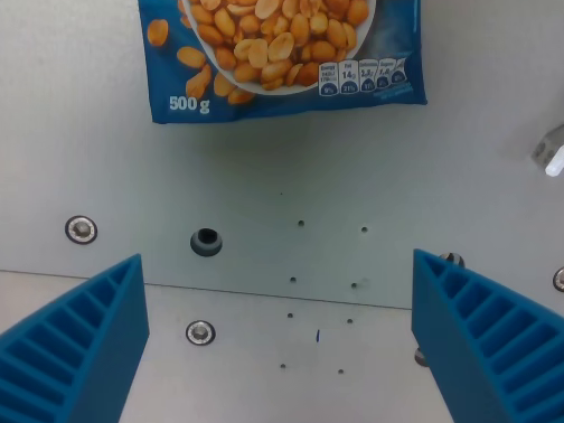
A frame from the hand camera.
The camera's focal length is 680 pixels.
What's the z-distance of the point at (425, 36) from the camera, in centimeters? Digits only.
34.2

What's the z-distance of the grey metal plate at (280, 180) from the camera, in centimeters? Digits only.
37.0

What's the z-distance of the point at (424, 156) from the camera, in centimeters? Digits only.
36.6

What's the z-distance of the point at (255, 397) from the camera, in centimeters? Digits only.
42.6

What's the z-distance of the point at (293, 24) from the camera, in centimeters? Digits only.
31.6

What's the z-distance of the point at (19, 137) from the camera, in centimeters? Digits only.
35.8

